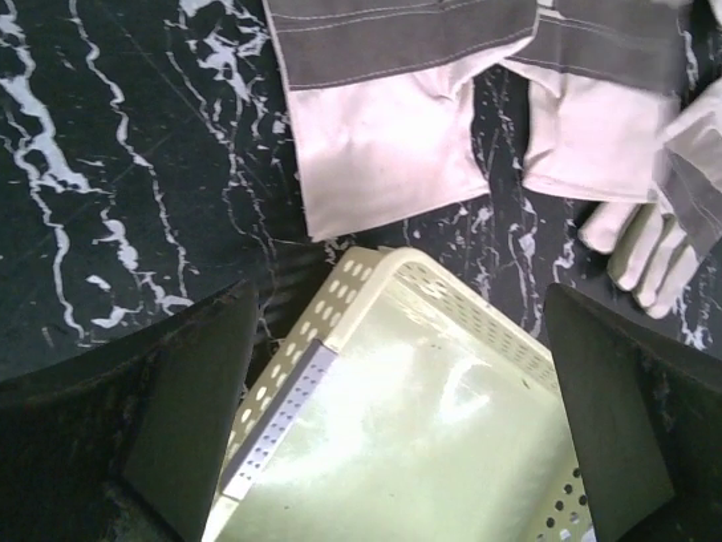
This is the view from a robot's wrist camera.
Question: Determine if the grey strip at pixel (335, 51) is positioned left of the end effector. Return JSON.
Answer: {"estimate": true}

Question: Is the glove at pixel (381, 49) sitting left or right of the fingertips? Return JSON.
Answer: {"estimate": "left"}

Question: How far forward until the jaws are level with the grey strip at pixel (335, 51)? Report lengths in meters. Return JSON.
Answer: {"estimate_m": 0.195}

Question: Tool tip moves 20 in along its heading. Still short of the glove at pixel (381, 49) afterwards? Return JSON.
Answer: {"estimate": false}

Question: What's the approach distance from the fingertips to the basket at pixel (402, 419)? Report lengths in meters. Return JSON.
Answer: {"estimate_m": 0.050}

